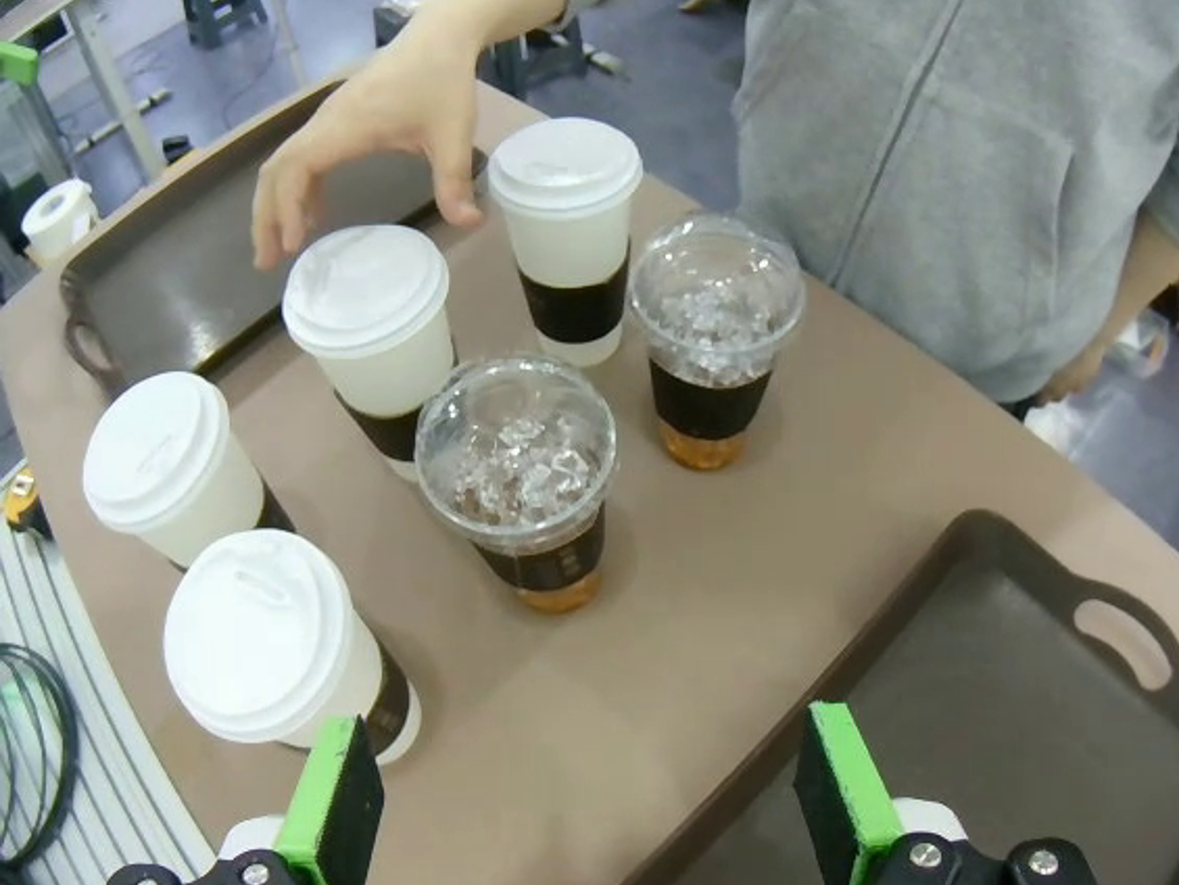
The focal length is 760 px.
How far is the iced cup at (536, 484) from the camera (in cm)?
33.1
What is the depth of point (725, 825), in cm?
38.4
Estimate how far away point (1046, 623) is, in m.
0.446
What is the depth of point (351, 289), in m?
0.288
